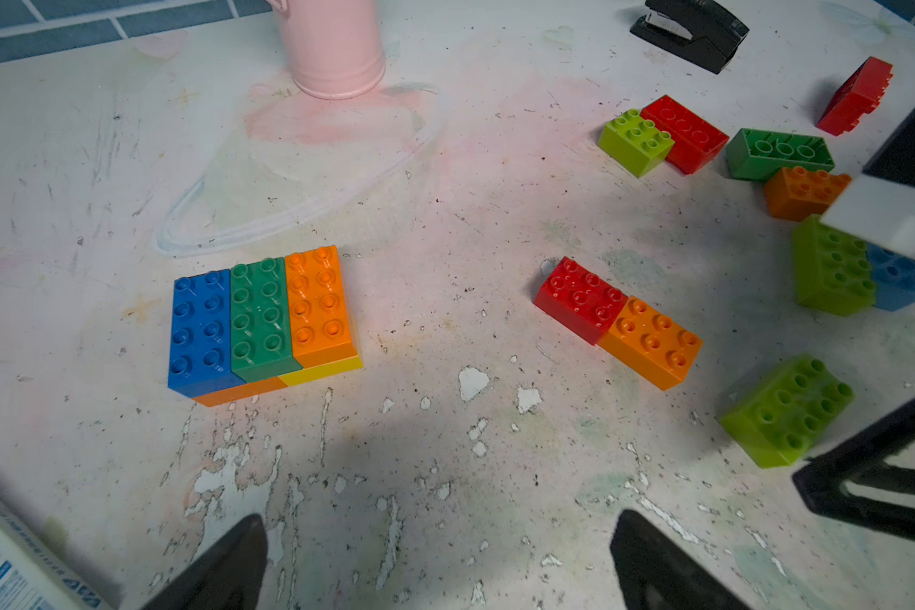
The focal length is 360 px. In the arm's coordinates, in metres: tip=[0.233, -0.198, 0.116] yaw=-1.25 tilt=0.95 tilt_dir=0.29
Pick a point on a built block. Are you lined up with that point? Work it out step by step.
Built block: pixel (262, 321)
Where the gripper would land if lowered vertically: (432, 514)
Offset right in the picture: about -0.097 m
Offset up in the picture: about 0.089 m
Picture right, in the arm's axes = (cos(yaw), sin(yaw)) = (cos(-1.25), sin(-1.25)) = (0.315, -0.949)
Picture up, in the arm's axes = (-sin(yaw), cos(yaw)) = (0.949, 0.315)
Move = offset right * picture right + offset up * picture up = -0.097 * (0.315, -0.949) + 0.089 * (0.949, 0.315) = (0.054, 0.120) m
Target = tip + move = (0.233, -0.198) + (0.054, 0.120) = (0.287, -0.078) m
Length of the move = sqrt(0.054^2 + 0.120^2) = 0.132 m
Lined up (within 0.02 m)? 0.132 >= 0.02, so no
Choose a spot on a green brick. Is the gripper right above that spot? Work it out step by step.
Green brick: pixel (776, 153)
Where the gripper would land if lowered vertically: (432, 514)
Offset right in the picture: about 0.269 m
Offset up in the picture: about 0.235 m
Picture right, in the arm's axes = (cos(yaw), sin(yaw)) = (cos(-1.25), sin(-1.25)) = (0.315, -0.949)
Picture up, in the arm's axes = (-sin(yaw), cos(yaw)) = (0.949, 0.315)
Move = offset right * picture right + offset up * picture up = 0.269 * (0.315, -0.949) + 0.235 * (0.949, 0.315) = (0.308, -0.181) m
Target = tip + move = (0.233, -0.198) + (0.308, -0.181) = (0.541, -0.379) m
Length of the move = sqrt(0.308^2 + (-0.181)^2) = 0.357 m
Lined up (within 0.02 m)? 0.357 >= 0.02, so no
